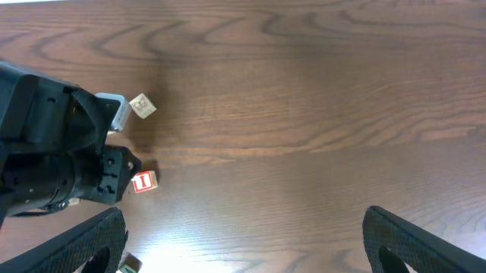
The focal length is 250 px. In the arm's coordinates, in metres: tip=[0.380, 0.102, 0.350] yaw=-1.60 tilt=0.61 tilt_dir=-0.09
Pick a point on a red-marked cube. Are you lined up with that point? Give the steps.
Red-marked cube: at (144, 180)
Where the gripper would land if lowered straight down: (233, 190)
Gap right in the image ≈ -0.150 m
Gap up in the image ≈ 0.016 m
Image right, in the arm's axes = (cos(yaw), sin(yaw)) = (cos(-1.60), sin(-1.60)) = (-0.029, -1.000)
Image up, in the arm's axes = (-sin(yaw), cos(yaw)) = (1.000, -0.029)
Move = gap right * image right + gap up * image up = -0.150 * (-0.029, -1.000) + 0.016 * (1.000, -0.029) = (0.020, 0.150) m
Goal = tip + move = (0.380, 0.102) + (0.020, 0.150) = (0.400, 0.252) m
Length of the move = sqrt(0.020^2 + 0.150^2) = 0.151 m
Lined up (within 0.02 m)? 0.151 >= 0.02, so no
